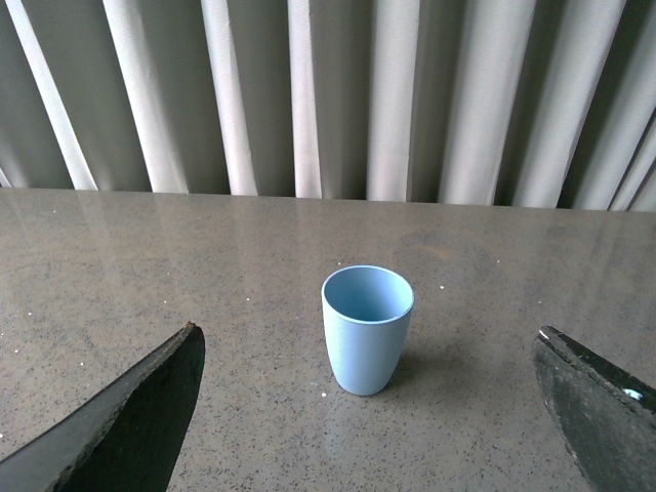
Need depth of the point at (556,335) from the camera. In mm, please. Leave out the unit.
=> 93
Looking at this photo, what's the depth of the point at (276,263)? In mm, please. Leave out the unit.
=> 566
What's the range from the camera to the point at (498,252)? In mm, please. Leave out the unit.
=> 592
